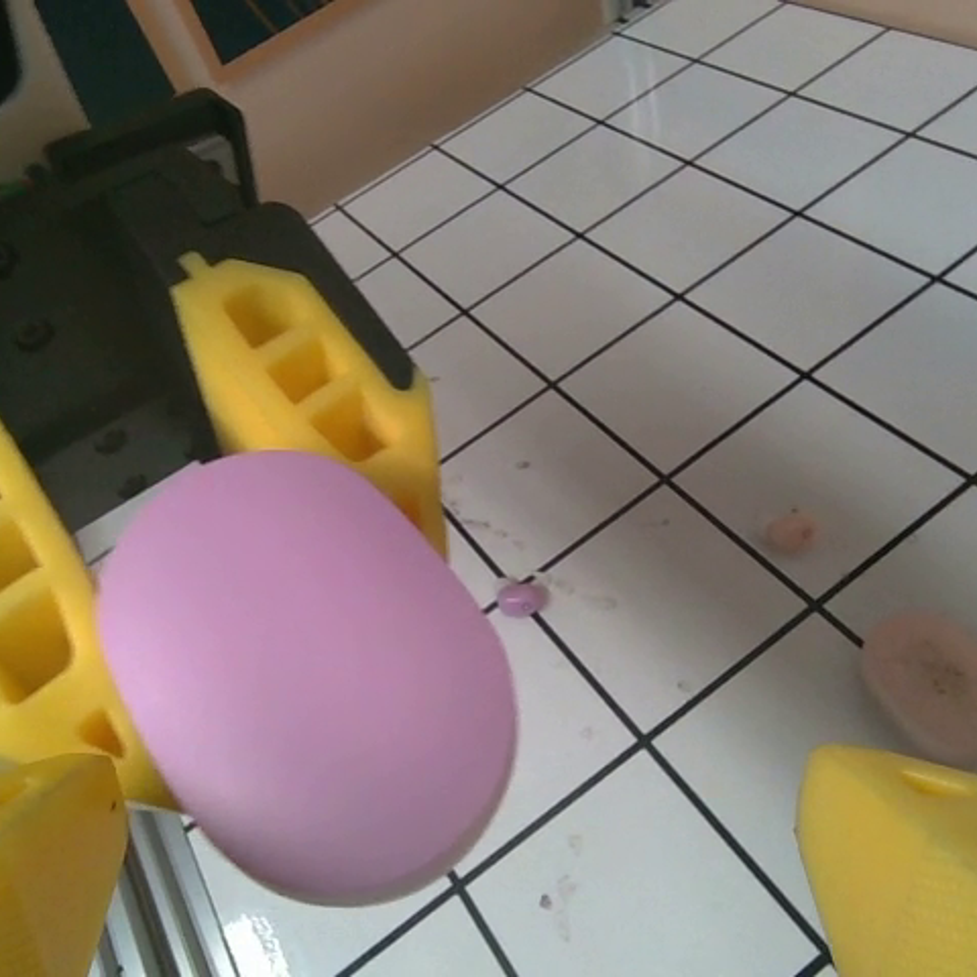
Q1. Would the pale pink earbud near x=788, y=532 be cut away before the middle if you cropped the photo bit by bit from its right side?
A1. yes

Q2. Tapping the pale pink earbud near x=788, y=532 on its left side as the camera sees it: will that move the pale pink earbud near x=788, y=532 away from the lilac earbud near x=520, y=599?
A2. yes

